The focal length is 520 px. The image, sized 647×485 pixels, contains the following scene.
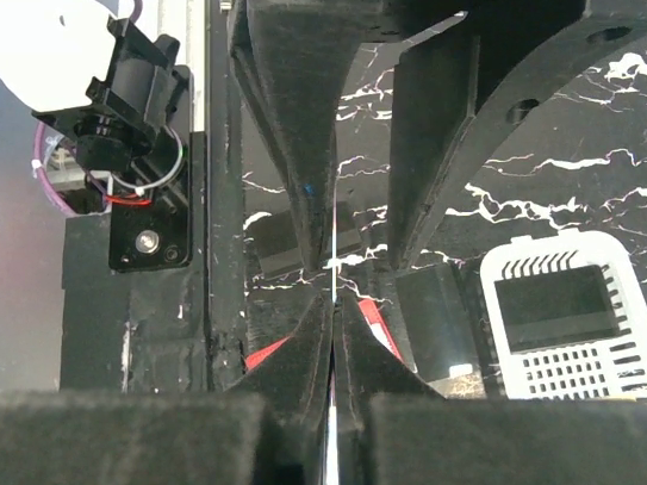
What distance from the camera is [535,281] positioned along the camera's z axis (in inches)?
15.25

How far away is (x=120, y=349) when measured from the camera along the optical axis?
42.2 cm

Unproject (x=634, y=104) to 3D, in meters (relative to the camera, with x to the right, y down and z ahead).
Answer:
(0.274, -0.122, 0.441)

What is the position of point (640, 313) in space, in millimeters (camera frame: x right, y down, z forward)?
(220, 50, 350)

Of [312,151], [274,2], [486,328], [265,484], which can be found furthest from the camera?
[486,328]

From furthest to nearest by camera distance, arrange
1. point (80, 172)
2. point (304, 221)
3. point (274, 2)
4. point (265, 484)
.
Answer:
point (80, 172), point (304, 221), point (274, 2), point (265, 484)

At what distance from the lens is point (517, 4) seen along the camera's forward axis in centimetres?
11.2

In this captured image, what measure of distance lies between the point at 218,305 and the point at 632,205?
352mm

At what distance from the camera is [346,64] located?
0.105m

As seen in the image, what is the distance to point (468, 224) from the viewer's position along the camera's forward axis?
42.4 cm

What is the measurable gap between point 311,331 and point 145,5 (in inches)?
20.83

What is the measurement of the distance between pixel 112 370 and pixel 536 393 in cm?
32.8

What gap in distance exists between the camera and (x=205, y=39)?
1.681 ft

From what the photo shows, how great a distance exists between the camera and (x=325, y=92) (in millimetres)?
115

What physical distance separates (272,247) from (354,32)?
1.144ft

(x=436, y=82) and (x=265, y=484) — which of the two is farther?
(x=436, y=82)

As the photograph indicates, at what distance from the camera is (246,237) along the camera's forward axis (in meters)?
0.441

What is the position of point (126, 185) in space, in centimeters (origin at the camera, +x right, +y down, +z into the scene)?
(-16.9, -4.9, 44.9)

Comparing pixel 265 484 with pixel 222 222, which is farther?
pixel 222 222

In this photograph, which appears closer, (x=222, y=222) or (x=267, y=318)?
(x=267, y=318)

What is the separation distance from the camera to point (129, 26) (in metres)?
0.342

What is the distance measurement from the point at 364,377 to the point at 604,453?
56mm

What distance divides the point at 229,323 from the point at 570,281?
27.1 cm
